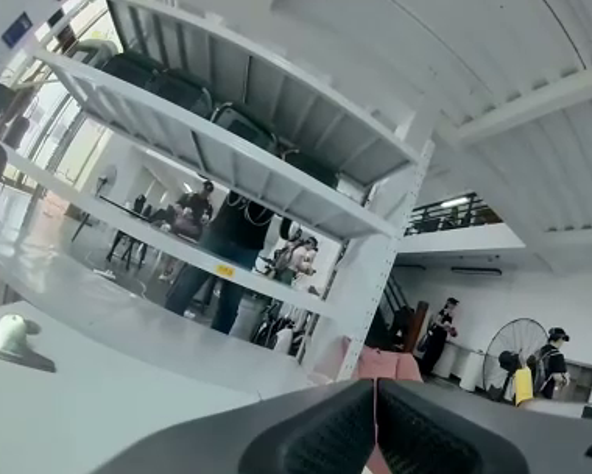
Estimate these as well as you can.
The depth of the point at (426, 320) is 4.5m.
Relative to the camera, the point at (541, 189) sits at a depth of 1.7m.
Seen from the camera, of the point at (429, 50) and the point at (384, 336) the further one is the point at (384, 336).
